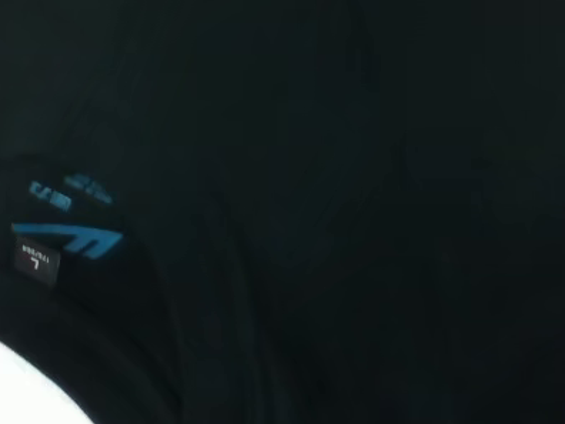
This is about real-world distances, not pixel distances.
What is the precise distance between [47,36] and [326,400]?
0.163 m

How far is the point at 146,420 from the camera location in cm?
27.1

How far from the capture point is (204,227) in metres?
0.270

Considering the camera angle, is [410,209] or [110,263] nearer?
[410,209]

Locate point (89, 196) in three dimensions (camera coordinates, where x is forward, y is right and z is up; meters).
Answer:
(0.293, -0.065, 0.005)

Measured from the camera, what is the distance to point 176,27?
28.3cm

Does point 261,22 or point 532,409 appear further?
point 261,22

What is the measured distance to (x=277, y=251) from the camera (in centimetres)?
25.7

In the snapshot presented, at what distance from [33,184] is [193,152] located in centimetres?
6.6

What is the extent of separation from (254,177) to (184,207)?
27 mm

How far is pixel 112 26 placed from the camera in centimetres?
29.6

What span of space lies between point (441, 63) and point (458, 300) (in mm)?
65

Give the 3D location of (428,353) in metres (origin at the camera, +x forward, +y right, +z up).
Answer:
(0.233, 0.039, -0.038)

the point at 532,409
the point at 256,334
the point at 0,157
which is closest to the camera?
the point at 532,409

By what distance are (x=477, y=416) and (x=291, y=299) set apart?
62mm

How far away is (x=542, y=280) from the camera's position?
0.221 meters

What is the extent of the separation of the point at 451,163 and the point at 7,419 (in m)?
0.179

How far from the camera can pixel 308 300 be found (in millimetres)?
250

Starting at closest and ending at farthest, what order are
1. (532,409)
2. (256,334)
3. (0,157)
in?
(532,409) → (256,334) → (0,157)

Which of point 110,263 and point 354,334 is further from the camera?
point 110,263

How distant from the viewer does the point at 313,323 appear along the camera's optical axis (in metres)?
0.249

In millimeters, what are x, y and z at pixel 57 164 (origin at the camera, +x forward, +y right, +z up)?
(300, -77, 16)

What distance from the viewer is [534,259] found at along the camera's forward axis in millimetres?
223
